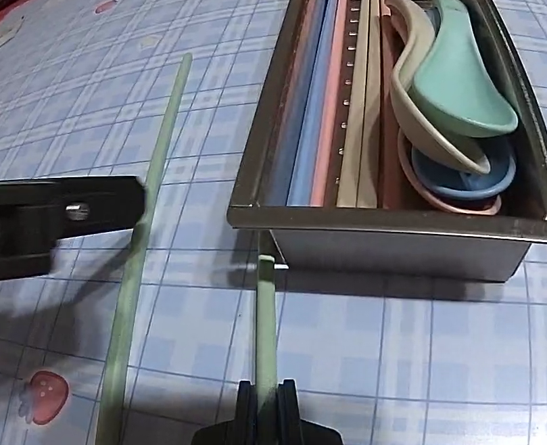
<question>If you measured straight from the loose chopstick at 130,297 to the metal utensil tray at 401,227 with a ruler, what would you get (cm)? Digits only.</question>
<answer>11.0</answer>
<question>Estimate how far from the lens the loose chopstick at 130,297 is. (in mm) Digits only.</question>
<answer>158</answer>
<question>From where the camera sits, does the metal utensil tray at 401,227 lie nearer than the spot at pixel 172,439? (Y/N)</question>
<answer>Y.</answer>
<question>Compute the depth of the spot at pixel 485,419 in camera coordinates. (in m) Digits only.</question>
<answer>0.105</answer>
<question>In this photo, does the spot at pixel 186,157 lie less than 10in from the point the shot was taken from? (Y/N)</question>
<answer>Y.</answer>
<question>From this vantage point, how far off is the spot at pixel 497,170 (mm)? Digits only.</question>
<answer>116</answer>
